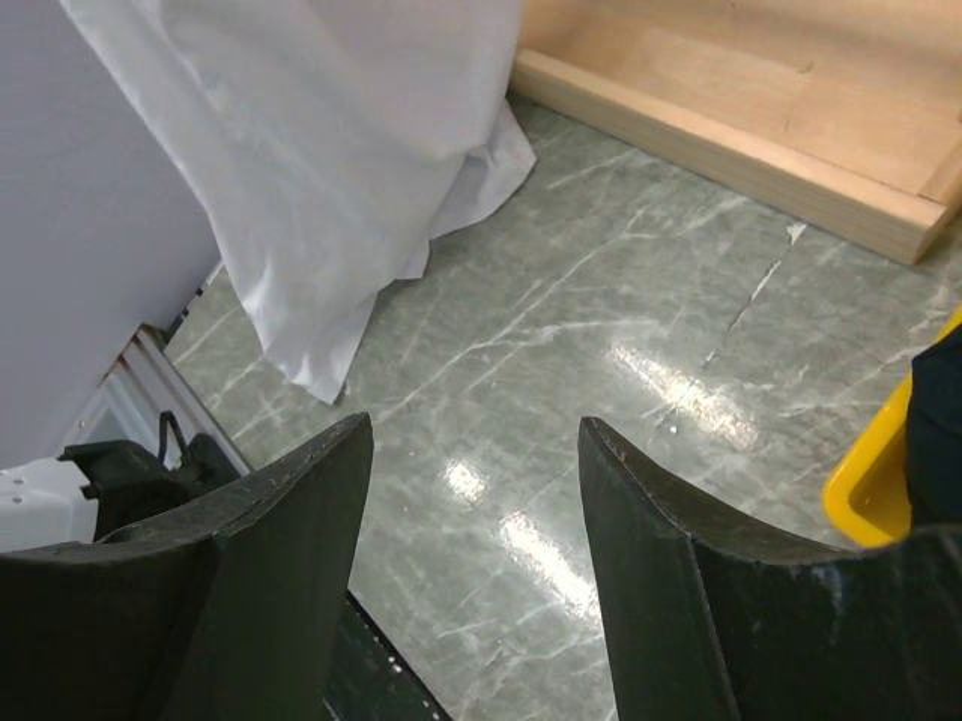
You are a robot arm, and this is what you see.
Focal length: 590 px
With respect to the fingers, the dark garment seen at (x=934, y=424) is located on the right.
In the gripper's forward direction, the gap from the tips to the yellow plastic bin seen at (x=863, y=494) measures 6.2 cm.
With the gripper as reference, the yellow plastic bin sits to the right.
